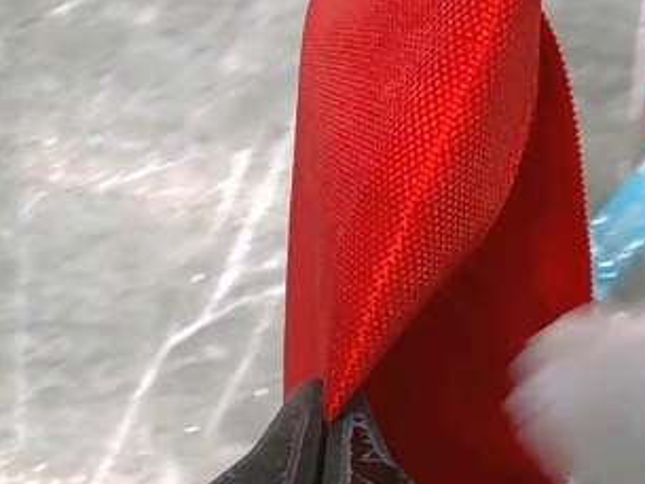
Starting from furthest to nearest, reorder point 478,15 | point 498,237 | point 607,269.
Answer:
1. point 607,269
2. point 498,237
3. point 478,15

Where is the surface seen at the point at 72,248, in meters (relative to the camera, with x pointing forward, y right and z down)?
(0.320, -0.094, 0.003)

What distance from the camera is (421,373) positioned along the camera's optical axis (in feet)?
0.560

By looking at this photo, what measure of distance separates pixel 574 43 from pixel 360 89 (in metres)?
0.214

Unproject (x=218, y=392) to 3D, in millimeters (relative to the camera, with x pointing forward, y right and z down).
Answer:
(315, -39, 57)

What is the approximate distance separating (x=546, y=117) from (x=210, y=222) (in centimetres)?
18.6

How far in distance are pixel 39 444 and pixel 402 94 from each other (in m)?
0.244

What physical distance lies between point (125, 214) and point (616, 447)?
8.98 inches

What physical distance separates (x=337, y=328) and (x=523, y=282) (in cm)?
5.8

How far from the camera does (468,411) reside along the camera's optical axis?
0.570 feet

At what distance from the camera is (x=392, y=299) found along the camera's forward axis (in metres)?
0.122

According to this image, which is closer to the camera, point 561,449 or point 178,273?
point 561,449

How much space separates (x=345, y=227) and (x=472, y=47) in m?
0.033

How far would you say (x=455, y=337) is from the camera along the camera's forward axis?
170mm

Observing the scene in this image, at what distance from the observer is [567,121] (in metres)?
0.155

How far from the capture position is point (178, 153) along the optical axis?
0.322 m

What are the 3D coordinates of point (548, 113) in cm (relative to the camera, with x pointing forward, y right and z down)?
(15.4, 4.2, -2.4)

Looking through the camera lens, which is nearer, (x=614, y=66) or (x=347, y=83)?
(x=347, y=83)

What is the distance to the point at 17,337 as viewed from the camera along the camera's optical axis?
12.53 inches

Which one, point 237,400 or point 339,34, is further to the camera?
point 237,400

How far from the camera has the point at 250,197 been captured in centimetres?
32.0

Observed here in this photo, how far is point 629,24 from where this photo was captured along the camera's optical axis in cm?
32.3

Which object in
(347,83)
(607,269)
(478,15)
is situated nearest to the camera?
(478,15)
